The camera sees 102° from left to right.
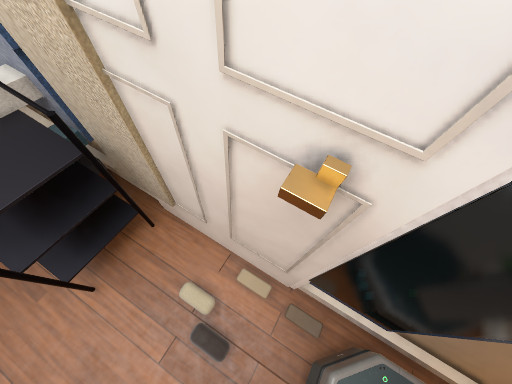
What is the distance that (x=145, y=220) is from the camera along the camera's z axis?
48.03 inches

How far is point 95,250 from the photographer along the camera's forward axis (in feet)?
3.31

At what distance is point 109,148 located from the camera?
2.981ft

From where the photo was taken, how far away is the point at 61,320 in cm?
103.2

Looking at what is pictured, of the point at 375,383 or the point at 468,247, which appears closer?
the point at 468,247

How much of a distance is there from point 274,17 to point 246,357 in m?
1.28

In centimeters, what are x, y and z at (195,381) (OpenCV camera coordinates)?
(-27.9, 87.2, 96.1)

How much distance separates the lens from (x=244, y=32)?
0.27m

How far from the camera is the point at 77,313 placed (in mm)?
1052

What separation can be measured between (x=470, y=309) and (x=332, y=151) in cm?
49.9

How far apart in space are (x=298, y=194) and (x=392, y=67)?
18.8cm

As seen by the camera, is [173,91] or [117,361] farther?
[117,361]

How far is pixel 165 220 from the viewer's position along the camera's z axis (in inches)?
52.71

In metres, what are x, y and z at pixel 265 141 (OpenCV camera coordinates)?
(0.018, -0.097, 0.403)

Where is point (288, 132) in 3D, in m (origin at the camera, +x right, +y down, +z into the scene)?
(0.056, -0.102, 0.357)

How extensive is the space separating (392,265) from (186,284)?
3.192ft

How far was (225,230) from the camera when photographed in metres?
1.00

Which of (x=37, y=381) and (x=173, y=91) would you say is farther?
(x=37, y=381)

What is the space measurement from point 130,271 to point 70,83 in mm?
959

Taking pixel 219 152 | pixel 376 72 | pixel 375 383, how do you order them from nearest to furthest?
1. pixel 376 72
2. pixel 219 152
3. pixel 375 383

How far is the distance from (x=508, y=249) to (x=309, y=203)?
0.983ft

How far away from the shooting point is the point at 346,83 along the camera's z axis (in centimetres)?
25.4

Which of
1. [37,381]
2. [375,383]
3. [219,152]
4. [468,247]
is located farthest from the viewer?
[37,381]
